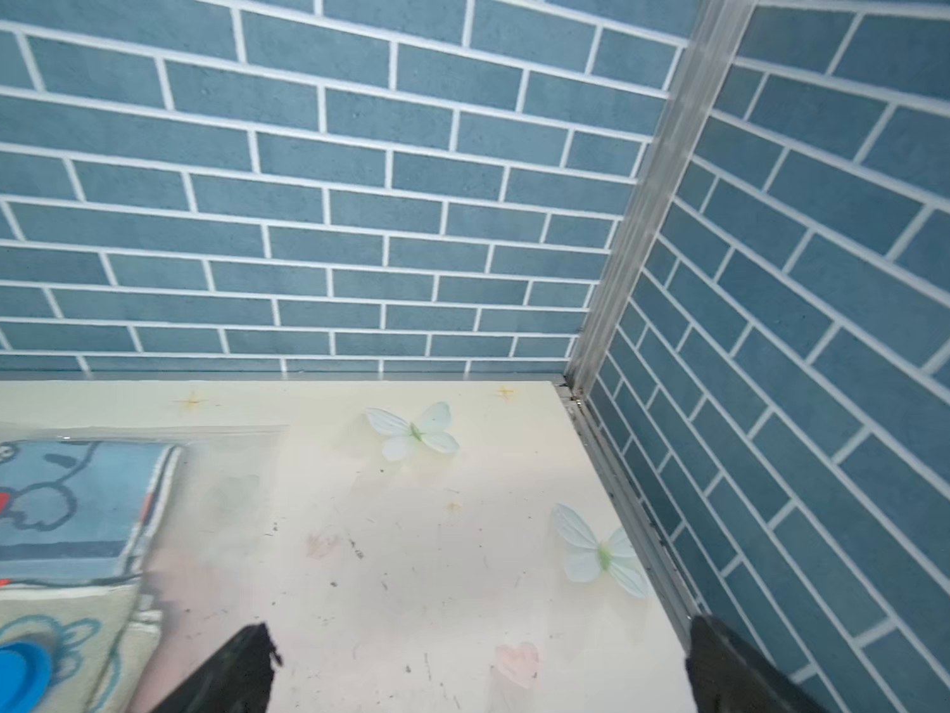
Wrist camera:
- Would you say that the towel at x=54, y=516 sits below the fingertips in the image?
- no
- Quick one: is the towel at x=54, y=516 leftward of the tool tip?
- yes
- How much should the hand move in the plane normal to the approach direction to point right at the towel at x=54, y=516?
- left: 0.334 m, down: 0.146 m
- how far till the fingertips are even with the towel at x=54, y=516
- 0.199 m
